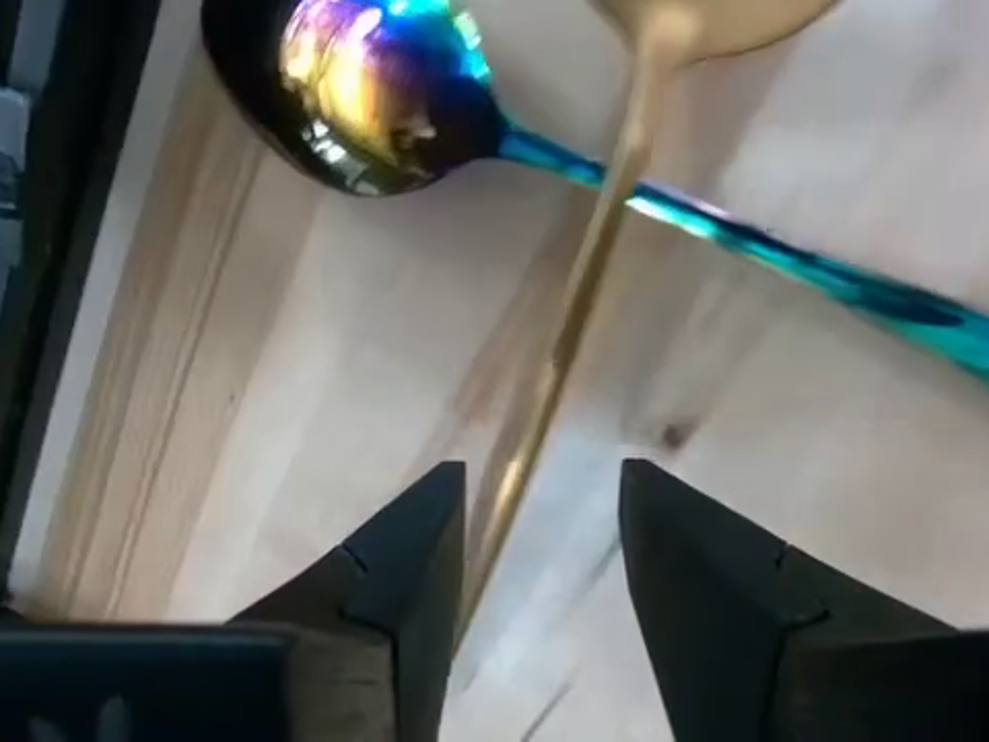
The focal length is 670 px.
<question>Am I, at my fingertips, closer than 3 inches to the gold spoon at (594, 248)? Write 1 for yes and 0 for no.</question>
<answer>1</answer>
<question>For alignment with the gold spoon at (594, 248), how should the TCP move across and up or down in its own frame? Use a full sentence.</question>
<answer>It's 0.6 centimetres right and 3.8 centimetres up in the gripper's frame.</answer>
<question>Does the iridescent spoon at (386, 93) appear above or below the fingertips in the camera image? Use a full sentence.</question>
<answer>The iridescent spoon at (386, 93) appears above the fingertips in the camera image.</answer>
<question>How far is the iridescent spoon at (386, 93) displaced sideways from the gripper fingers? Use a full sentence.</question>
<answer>Measured left/right from the fingertips, the iridescent spoon at (386, 93) sits 2.5 centimetres left.</answer>
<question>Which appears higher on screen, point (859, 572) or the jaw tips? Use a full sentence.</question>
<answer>In the image, the jaw tips appear higher than point (859, 572).</answer>
